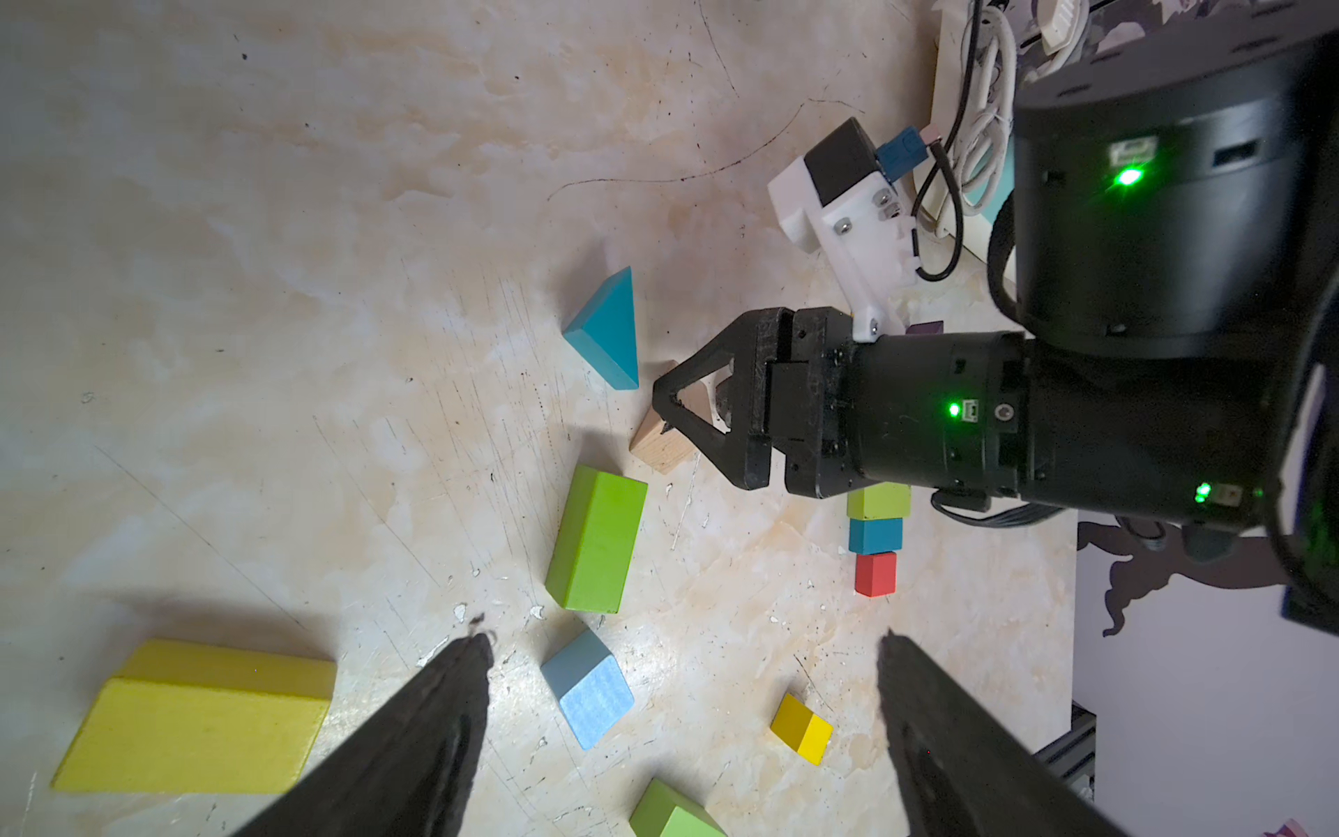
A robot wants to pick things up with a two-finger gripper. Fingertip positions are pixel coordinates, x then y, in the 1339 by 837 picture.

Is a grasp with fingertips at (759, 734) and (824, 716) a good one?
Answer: Yes

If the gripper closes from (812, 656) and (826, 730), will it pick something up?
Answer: No

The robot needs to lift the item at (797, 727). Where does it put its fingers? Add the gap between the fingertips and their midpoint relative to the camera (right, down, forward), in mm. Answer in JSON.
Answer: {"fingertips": [[780, 783], [812, 667]], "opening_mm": 71, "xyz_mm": [85, 208, 322]}

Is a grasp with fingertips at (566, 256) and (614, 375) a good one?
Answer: No

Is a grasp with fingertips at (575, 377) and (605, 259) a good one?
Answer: Yes

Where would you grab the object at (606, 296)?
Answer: [[577, 402], [620, 247]]

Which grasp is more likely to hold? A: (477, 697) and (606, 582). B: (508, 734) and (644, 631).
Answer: B

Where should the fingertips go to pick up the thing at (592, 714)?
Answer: [[536, 721], [623, 641]]

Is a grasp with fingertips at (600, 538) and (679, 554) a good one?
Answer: No

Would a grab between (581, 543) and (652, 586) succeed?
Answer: No

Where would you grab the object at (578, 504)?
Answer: [[534, 609], [635, 464]]

